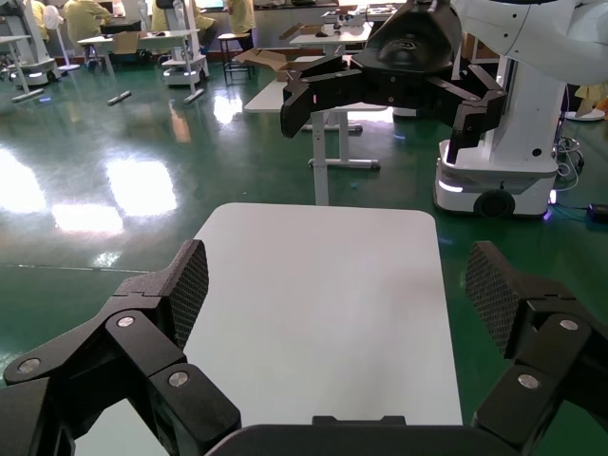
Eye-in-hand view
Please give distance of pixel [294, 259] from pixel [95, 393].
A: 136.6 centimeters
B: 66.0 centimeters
B
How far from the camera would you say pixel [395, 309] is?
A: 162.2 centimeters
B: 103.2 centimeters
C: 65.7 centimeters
C
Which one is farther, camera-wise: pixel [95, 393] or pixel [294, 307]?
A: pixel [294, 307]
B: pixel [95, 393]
A
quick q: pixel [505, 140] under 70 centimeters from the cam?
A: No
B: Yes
A
